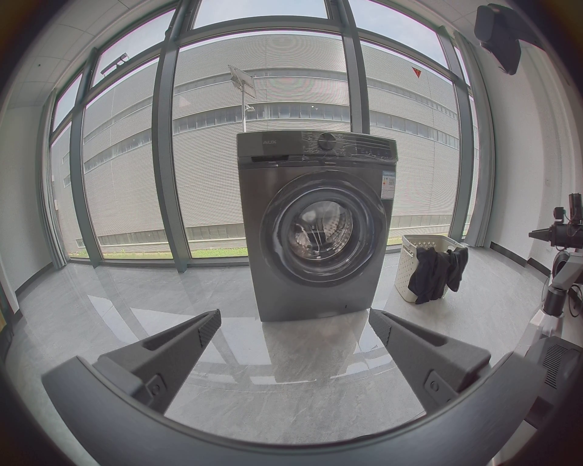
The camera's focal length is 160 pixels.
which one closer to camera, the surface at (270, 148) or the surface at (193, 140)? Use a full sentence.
Of the surface at (270, 148) and the surface at (193, 140), the shallower in depth is the surface at (270, 148).
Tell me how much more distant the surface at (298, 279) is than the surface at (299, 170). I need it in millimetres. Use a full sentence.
From the viewpoint, the surface at (298, 279) is farther than the surface at (299, 170) by approximately 143mm.
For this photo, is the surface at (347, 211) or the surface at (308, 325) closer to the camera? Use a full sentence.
Between the surface at (347, 211) and the surface at (308, 325), the one more in the foreground is the surface at (347, 211).
